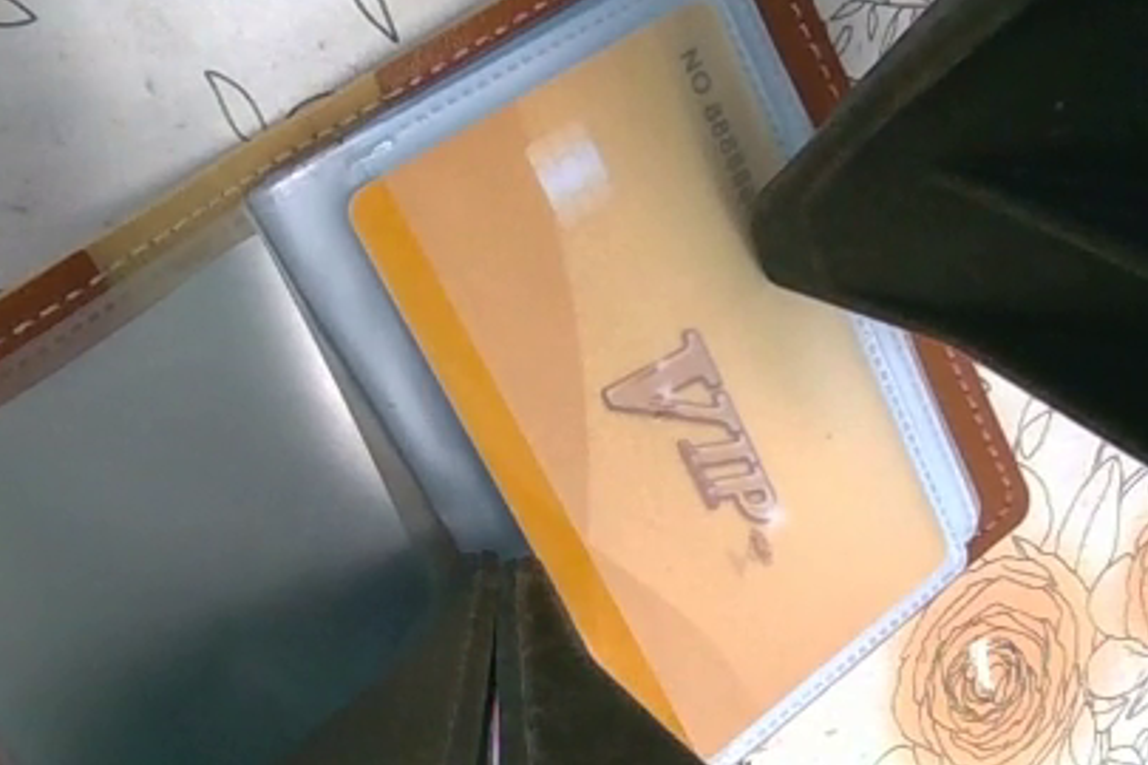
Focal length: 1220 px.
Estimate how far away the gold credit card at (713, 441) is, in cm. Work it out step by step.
Real size ~ 8.4 cm
Edge pixels: (521, 94), (832, 654)
Size in the image = sqrt((832 - 521)**2 + (654 - 94)**2) = 641 px
Distance = focal length * real size / size in the image = 1220 * 8.4 / 641 = 16.0 cm
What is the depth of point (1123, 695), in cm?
20.3
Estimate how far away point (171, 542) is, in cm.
12.3
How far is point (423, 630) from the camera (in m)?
0.116
